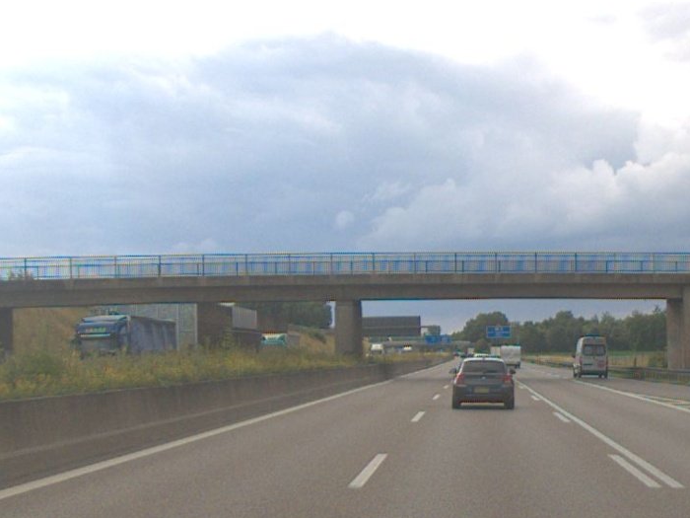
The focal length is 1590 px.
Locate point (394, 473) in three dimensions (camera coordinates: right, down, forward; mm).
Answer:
(649, 2667, 20825)

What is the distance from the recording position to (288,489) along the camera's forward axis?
18431mm

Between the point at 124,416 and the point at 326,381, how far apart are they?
3518 cm

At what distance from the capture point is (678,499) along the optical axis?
54.5 ft

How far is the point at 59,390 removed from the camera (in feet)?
80.6

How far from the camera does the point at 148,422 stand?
28.0 metres

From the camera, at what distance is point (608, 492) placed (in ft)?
57.1

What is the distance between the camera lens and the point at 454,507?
52.5 feet

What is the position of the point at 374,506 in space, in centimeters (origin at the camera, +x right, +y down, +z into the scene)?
(29, 239, 1611)

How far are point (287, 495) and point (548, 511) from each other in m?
3.43

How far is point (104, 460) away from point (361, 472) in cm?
479

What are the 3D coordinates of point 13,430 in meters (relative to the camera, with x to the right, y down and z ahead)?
(-4.10, 2.04, 20.29)

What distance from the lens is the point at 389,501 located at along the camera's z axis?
16703 mm

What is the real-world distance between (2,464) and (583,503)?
7230 mm

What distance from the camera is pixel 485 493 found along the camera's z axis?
17468 millimetres

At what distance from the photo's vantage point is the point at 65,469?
21764 mm
